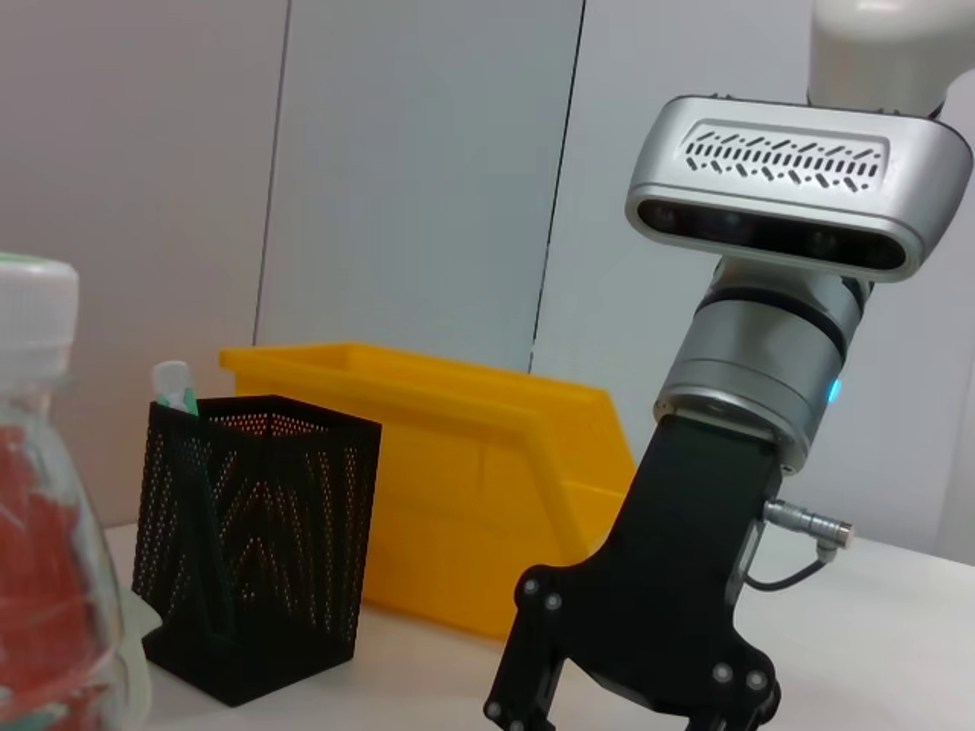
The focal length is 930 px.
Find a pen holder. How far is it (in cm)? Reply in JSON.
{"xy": [252, 539], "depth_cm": 36.6}
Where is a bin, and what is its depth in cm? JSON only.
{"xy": [488, 488], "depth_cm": 45.6}
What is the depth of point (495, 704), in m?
0.28
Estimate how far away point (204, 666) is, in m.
0.38
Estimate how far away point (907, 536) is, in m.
0.82
